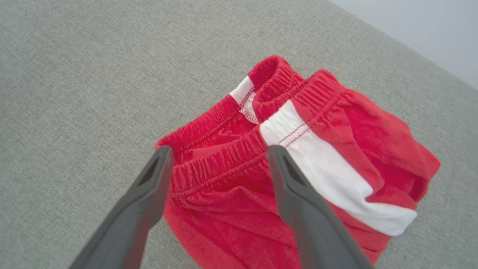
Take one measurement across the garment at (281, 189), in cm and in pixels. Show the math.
Actual size ≈ 13.5 cm
Edge pixels: (193, 258), (383, 111)
Apparent size = √((383 − 193)² + (258 − 111)²) = 240 px
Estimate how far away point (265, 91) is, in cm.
16.6
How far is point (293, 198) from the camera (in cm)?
7.6
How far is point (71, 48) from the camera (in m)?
0.223
